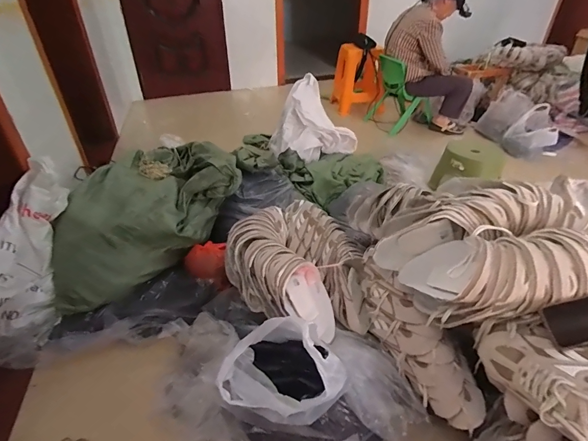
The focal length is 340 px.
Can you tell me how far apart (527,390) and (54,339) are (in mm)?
1337

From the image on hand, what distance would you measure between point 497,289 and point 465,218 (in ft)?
0.63

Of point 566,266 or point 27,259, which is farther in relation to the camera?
point 27,259

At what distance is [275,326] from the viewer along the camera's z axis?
0.77m

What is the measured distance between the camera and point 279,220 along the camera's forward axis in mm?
1268

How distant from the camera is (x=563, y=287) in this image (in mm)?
673

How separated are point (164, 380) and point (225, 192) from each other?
73.3cm

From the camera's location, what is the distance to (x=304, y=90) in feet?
6.92

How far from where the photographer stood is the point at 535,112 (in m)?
2.23

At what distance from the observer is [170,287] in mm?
1420

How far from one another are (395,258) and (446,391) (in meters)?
0.33

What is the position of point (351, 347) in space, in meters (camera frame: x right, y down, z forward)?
(0.151, 0.341, 0.931)

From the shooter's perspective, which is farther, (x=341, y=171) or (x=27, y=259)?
(x=341, y=171)

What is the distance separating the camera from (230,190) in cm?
141.1

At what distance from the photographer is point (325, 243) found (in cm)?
111.4

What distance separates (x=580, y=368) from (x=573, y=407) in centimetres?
6.3

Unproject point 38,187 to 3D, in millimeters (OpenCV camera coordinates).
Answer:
(-868, -114, 1097)

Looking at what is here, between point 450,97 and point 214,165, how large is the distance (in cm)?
178.6

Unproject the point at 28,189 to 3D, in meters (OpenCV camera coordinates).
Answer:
(-0.887, -0.103, 1.075)

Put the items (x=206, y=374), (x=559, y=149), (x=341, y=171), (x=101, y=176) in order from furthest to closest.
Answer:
(x=559, y=149) → (x=341, y=171) → (x=101, y=176) → (x=206, y=374)

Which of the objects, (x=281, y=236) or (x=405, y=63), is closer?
(x=281, y=236)

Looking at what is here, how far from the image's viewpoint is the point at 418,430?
2.603ft

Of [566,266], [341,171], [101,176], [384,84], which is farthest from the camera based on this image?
[384,84]
